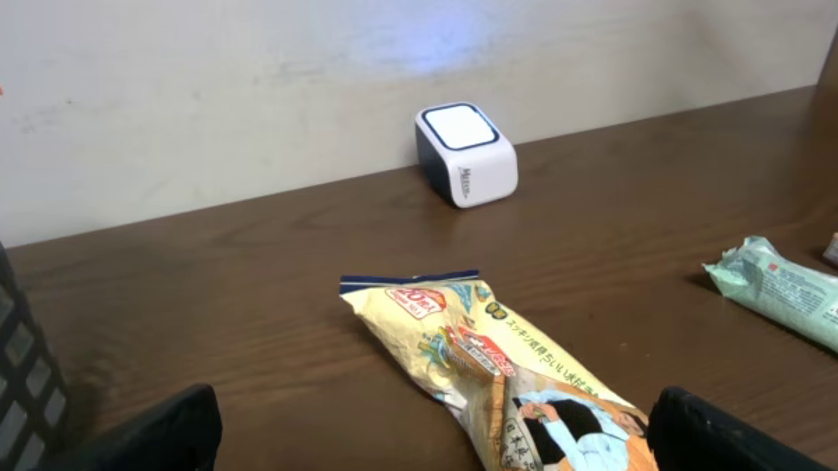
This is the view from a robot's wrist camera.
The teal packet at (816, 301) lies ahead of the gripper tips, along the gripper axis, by 187 mm.
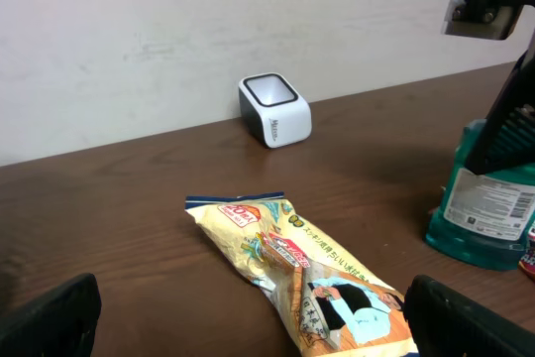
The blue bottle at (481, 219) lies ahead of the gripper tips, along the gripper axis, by 157 mm.
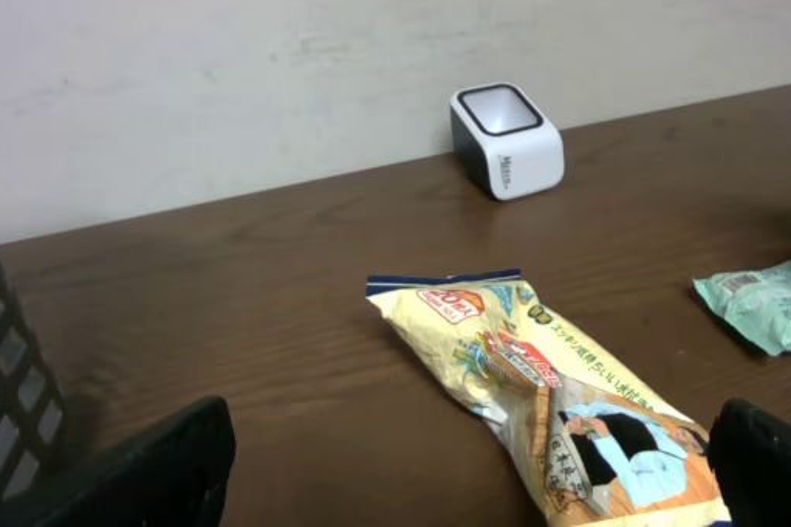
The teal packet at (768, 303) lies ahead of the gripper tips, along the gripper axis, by 211 mm.
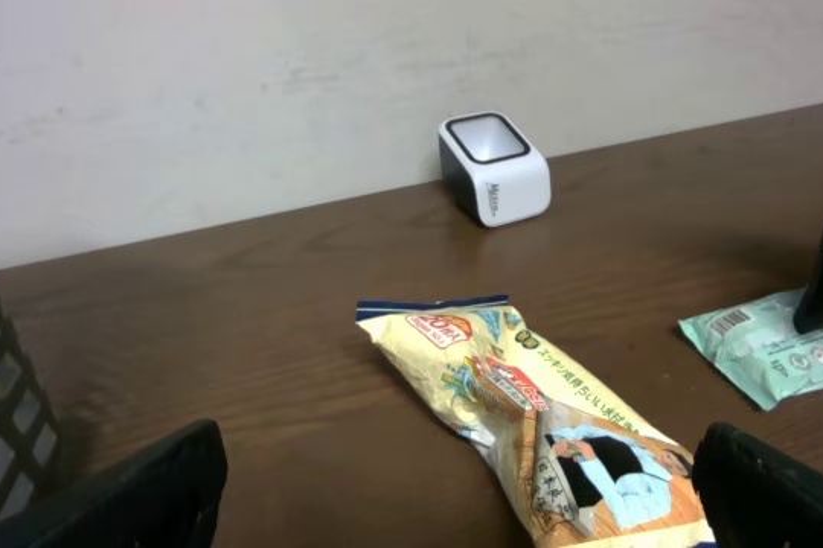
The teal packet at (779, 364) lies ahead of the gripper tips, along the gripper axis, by 184 mm.
